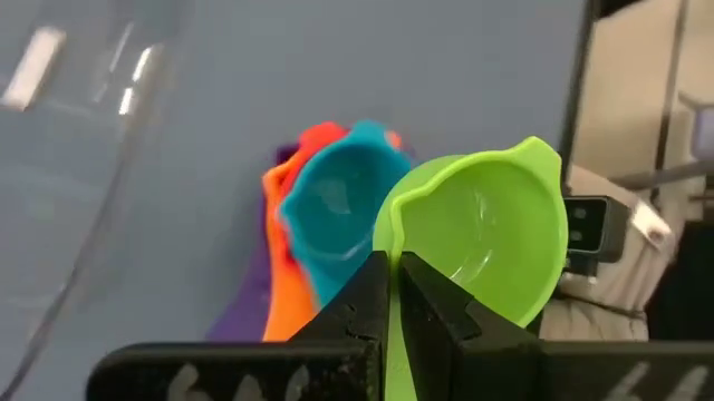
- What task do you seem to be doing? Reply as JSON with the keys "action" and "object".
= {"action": "holding or moving", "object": "green cup with a handle"}
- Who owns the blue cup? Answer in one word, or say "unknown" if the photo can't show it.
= Unknown
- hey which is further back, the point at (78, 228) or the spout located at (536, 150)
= point at (78, 228)
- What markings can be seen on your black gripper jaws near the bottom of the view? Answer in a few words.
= Slanted, light grey stripes
